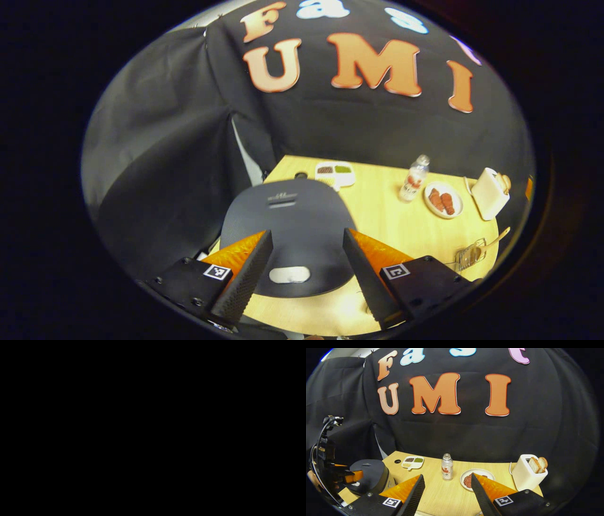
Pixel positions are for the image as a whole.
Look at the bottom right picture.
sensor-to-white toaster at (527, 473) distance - 360 millimetres
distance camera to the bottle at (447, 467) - 491 millimetres
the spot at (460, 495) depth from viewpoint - 423 millimetres
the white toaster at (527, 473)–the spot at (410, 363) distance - 1067 millimetres
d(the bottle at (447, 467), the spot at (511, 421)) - 514 millimetres
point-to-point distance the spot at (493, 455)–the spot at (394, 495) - 747 millimetres
